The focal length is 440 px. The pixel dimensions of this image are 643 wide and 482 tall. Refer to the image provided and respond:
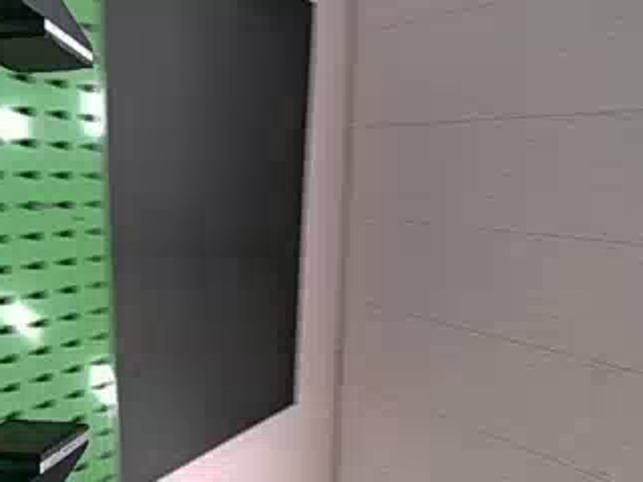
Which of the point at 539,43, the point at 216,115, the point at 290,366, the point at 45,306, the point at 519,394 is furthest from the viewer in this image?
the point at 290,366

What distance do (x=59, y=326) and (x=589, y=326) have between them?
1.165 meters

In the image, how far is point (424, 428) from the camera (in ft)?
4.562

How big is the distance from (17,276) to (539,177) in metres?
1.150

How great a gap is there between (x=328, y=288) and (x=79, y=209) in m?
0.893

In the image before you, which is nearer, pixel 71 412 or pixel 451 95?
pixel 71 412

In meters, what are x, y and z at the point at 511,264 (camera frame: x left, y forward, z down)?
(-0.509, 1.178, 0.062)

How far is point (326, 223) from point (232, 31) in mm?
647

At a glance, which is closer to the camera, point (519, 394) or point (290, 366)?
point (519, 394)

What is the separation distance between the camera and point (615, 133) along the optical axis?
100.4 cm

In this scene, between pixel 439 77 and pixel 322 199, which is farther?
pixel 322 199

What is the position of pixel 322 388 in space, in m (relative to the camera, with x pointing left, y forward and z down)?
(-0.003, 1.526, 0.522)

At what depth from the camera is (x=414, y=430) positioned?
1.416 m

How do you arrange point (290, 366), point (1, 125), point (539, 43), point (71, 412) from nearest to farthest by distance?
point (1, 125)
point (71, 412)
point (539, 43)
point (290, 366)

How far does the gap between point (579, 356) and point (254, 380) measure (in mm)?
854

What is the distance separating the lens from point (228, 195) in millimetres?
1062

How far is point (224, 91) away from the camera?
1010mm

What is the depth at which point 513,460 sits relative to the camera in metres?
1.222

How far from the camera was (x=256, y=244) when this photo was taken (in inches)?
45.64

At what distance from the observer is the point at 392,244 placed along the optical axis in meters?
1.398

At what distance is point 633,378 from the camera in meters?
1.027

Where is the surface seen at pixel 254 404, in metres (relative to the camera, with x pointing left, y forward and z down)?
(0.195, 1.241, 0.473)

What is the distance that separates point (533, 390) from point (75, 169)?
3.954 ft
